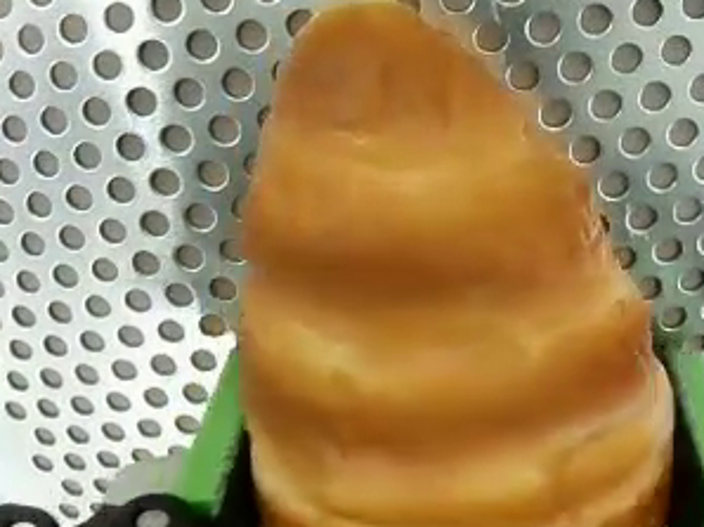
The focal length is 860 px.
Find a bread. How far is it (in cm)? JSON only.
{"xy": [457, 393], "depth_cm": 9.7}
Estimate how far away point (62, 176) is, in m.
0.133
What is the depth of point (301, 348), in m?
0.100
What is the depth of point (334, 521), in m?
0.099
